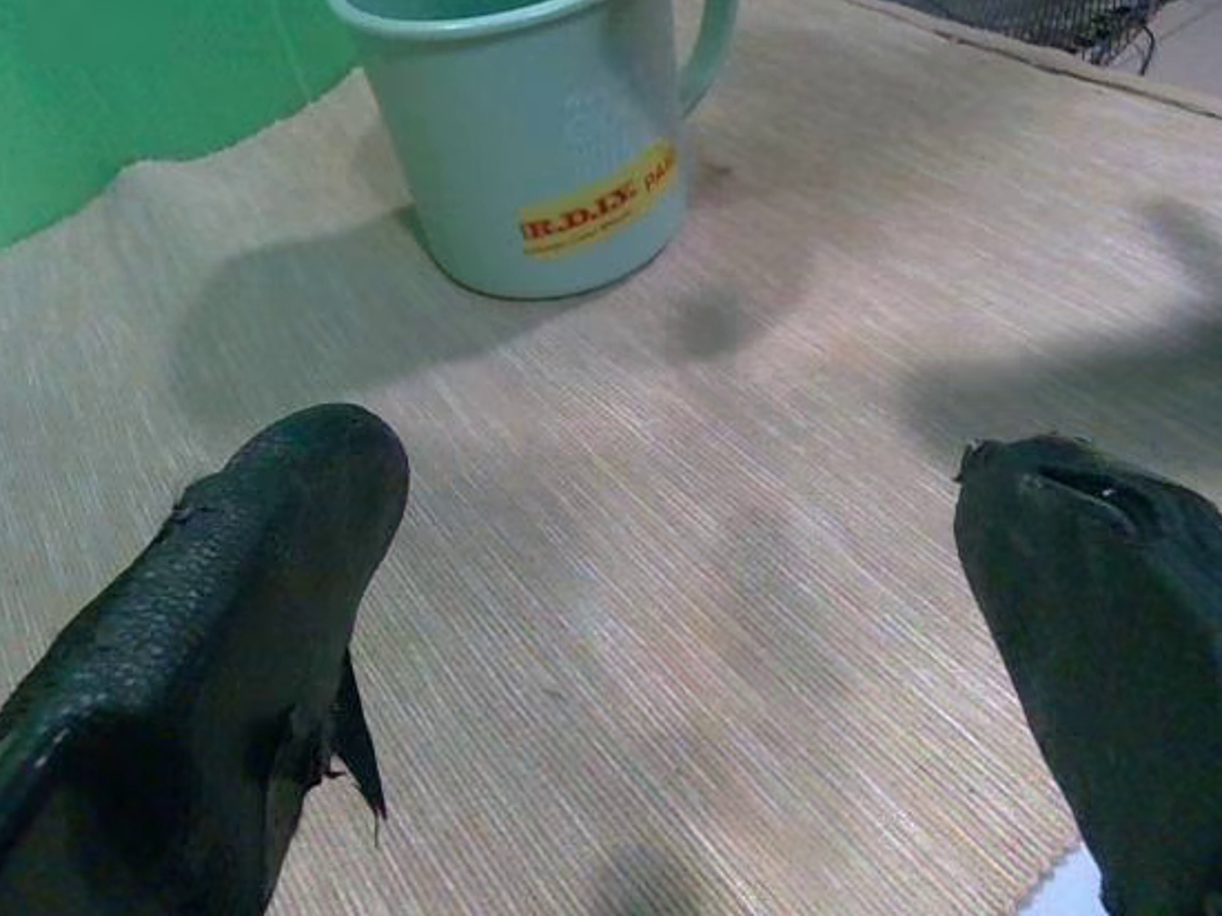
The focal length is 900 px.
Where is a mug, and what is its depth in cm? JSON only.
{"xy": [528, 87], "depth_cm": 19.6}
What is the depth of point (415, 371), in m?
0.232
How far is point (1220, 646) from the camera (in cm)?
6.3
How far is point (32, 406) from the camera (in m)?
0.246
